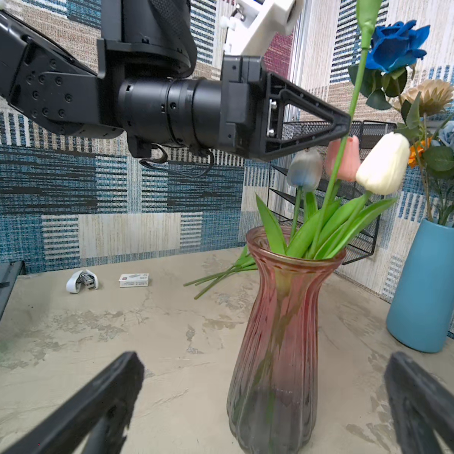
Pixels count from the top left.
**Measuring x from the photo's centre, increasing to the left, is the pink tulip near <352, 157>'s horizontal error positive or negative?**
negative

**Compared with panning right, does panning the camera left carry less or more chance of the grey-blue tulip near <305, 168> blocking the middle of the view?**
less

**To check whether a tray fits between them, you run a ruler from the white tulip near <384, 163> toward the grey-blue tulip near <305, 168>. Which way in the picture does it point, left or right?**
left

